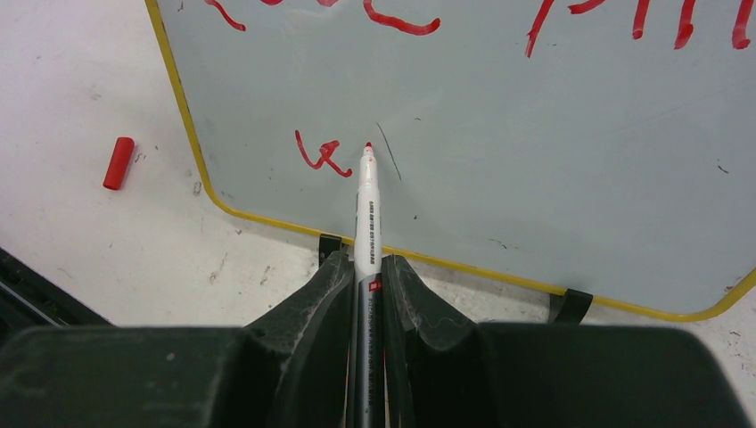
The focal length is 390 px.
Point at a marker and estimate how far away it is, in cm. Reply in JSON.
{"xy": [365, 410], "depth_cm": 9.6}
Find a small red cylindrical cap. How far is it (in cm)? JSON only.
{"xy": [124, 143], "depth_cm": 30.5}
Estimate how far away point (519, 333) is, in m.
0.032
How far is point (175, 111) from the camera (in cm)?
32.2
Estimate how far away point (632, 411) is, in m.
0.028
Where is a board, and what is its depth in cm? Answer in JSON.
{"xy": [560, 111], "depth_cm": 15.6}
